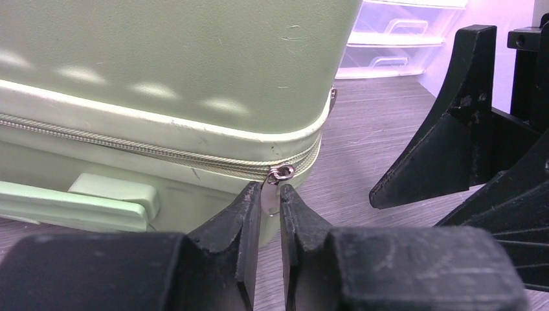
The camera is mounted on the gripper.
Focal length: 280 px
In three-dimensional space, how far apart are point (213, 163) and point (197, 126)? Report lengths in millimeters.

About 23 mm, straight-line.

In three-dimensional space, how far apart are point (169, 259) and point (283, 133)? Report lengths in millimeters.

About 101 mm, straight-line.

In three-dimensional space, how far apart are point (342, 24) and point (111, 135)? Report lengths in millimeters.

About 114 mm, straight-line.

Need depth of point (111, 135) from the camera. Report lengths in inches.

That's 5.2 in.

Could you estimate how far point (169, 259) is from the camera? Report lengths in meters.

Close to 0.034 m.

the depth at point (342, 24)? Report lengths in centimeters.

It's about 10.5 cm away.

